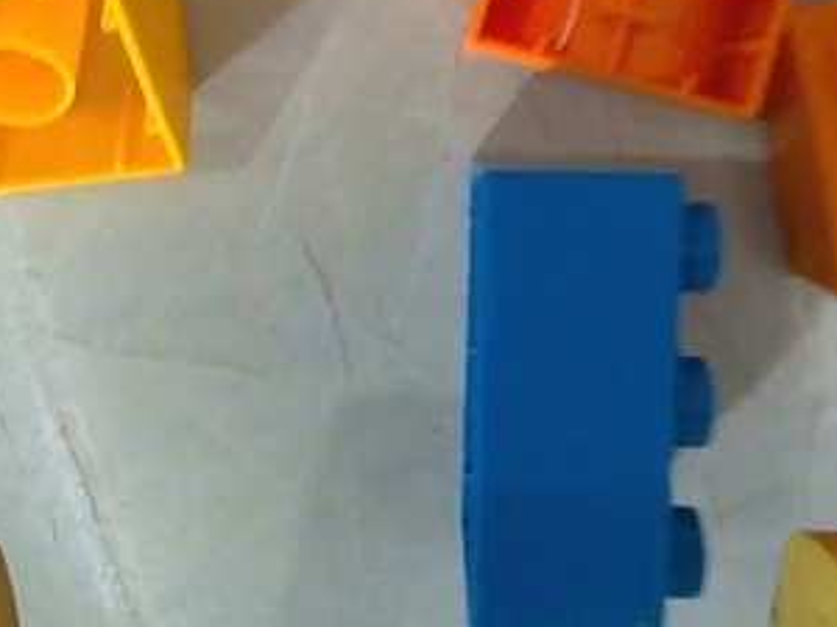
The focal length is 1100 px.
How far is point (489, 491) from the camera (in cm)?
10.7
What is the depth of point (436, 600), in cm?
13.9
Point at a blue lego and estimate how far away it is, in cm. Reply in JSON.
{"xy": [584, 254], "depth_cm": 10.4}
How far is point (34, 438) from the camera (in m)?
0.140
